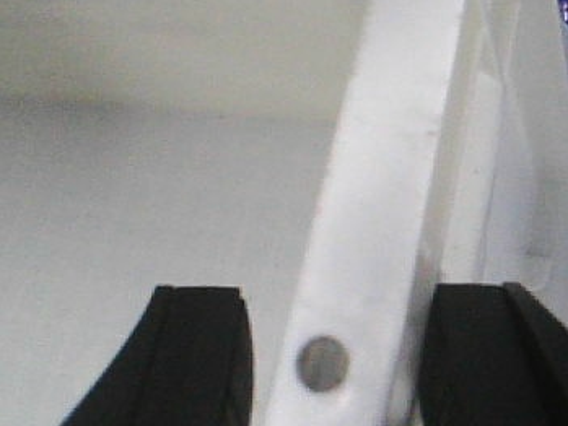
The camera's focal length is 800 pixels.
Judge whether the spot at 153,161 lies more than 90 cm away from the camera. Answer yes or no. No
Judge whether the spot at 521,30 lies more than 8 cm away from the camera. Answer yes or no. Yes
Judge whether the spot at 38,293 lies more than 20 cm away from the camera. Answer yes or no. Yes
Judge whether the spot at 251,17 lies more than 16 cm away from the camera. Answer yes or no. Yes
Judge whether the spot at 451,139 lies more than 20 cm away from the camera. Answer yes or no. No
